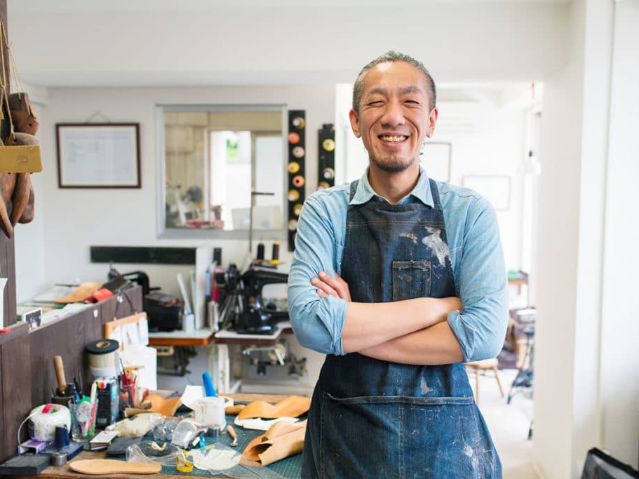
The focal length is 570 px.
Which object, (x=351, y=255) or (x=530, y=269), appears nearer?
(x=351, y=255)

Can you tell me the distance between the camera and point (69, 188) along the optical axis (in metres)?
4.52

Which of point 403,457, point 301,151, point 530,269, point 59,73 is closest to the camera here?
point 403,457

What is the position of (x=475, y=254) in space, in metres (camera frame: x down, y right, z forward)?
(0.04, 0.36, 1.33)

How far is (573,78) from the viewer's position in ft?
9.97

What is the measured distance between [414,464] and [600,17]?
2536 mm

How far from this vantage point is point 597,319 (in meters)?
2.97

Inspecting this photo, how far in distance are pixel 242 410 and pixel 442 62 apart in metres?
2.15

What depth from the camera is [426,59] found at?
3210mm

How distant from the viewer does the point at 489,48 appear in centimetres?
317

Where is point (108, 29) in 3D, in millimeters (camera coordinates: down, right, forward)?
(-1248, -1257, 3407)

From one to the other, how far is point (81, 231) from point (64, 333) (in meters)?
2.43

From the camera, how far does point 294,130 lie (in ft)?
13.9

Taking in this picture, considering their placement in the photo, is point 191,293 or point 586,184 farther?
point 191,293

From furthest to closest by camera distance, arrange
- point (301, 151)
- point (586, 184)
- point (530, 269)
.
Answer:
point (530, 269) → point (301, 151) → point (586, 184)

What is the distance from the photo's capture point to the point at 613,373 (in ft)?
9.72

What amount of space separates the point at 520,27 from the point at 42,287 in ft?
12.9

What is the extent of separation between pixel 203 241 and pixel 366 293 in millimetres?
3257

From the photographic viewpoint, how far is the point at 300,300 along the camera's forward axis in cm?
131

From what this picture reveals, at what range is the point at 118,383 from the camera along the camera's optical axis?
7.77 feet

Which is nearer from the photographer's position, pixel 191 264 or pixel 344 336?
pixel 344 336

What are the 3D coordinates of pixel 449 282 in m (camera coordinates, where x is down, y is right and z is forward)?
(0.10, 0.31, 1.37)

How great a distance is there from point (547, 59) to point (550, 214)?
2.93 feet
